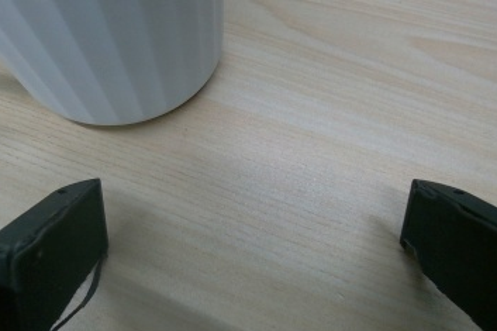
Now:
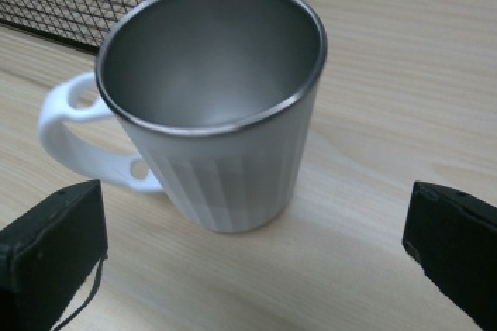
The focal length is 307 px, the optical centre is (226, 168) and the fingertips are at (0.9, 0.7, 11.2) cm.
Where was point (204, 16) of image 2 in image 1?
out of view
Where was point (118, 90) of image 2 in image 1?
out of view
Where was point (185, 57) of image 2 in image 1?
out of view
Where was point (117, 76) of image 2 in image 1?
out of view
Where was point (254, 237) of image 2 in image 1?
[154, 132]
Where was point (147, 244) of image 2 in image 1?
out of view
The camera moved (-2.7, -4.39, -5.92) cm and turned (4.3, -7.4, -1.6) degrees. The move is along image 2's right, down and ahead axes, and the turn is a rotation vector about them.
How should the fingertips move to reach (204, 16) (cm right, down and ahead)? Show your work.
Same point in image 1: out of view, so can't triangulate
Depth by eye ~ 14.0 cm
Right of the camera = (x - centre x) * depth / focal length = (204 - 226) * 14.0 / 307 = -1.0 cm
Down from the camera = (y - centre y) * depth / focal length = (16 - 168) * 14.0 / 307 = -6.9 cm
Offset = (right, down, depth) - fingertips = (-1.0, -6.9, 14.0) - (0.9, 0.7, 11.2) = (-1.9, -7.6, 2.8) cm
Between the fingers? no
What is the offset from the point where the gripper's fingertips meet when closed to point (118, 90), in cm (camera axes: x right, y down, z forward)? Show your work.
Same point in image 1: out of view, so can't triangulate
Depth by eye ~ 12.1 cm
Right of the camera = (x - centre x) * depth / focal length = (118 - 226) * 12.1 / 307 = -4.3 cm
Down from the camera = (y - centre y) * depth / focal length = (90 - 168) * 12.1 / 307 = -3.1 cm
Offset = (right, down, depth) - fingertips = (-4.3, -3.1, 12.1) - (0.9, 0.7, 11.2) = (-5.2, -3.8, 0.9) cm
Between the fingers? no
